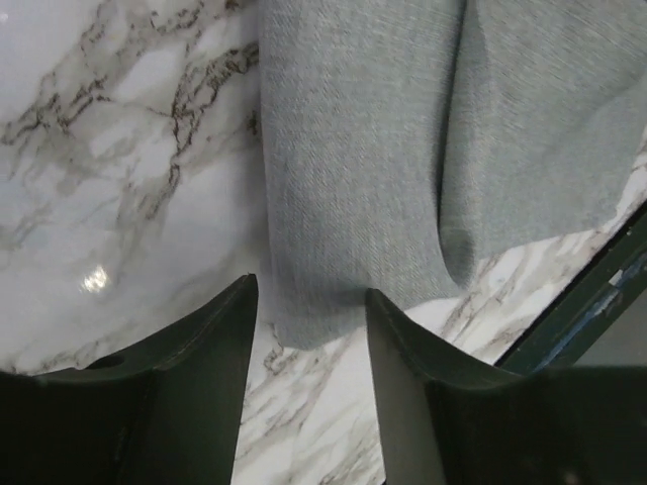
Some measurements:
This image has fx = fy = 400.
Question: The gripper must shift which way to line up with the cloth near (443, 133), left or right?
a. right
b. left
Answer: a

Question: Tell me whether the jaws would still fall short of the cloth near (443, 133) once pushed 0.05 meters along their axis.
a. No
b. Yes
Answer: b

